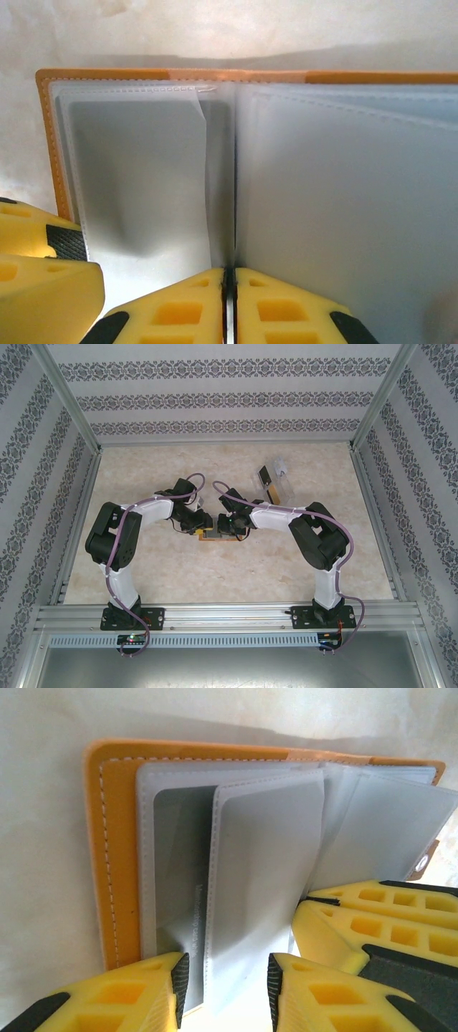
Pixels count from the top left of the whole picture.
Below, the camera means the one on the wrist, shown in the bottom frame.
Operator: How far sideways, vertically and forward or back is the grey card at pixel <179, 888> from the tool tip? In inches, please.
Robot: left by 0.5; up by 1.2; forward by 0.0
